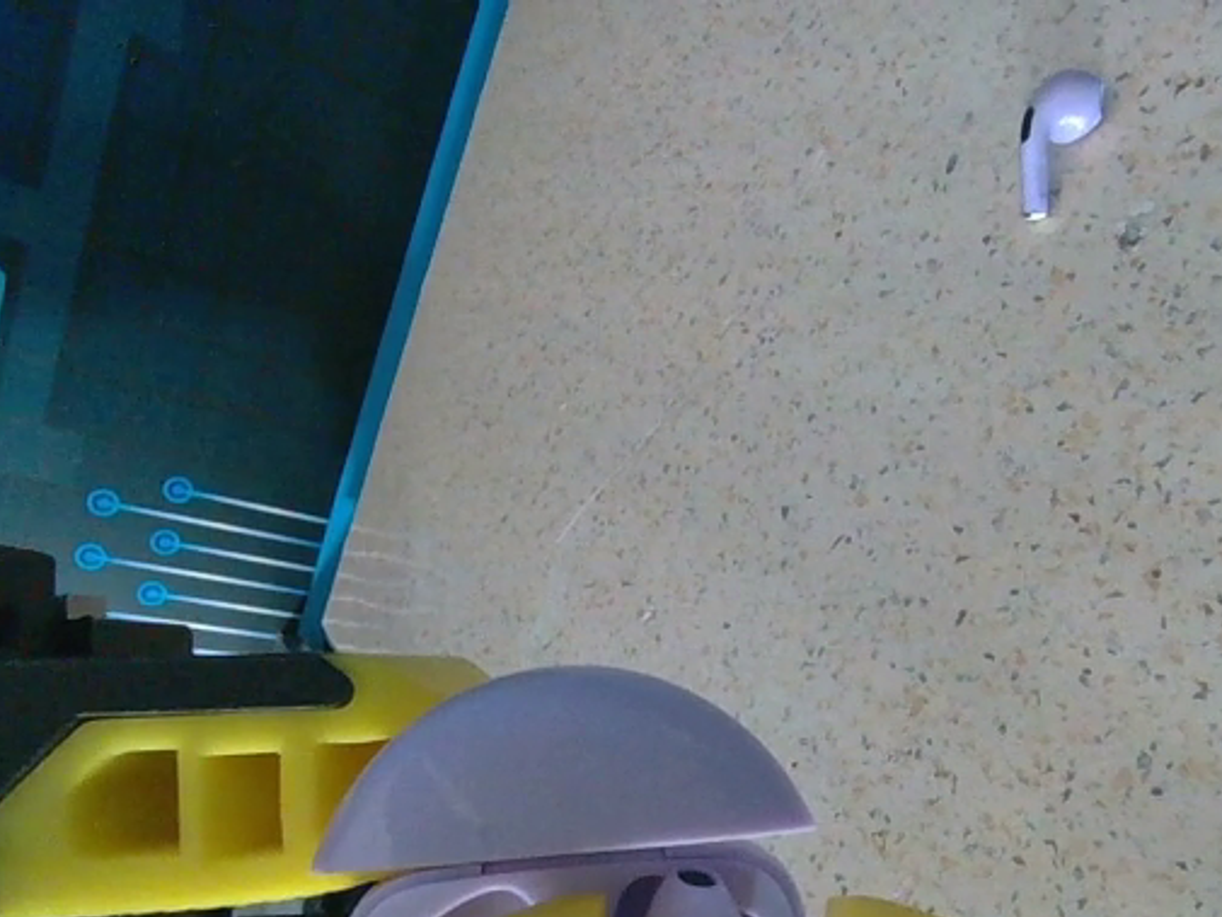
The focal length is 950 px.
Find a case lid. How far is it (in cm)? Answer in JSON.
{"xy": [569, 760], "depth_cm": 8.4}
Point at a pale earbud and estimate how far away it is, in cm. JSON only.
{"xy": [1065, 110], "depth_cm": 21.7}
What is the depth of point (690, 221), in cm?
35.2
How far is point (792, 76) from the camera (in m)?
0.318
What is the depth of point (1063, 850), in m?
0.198
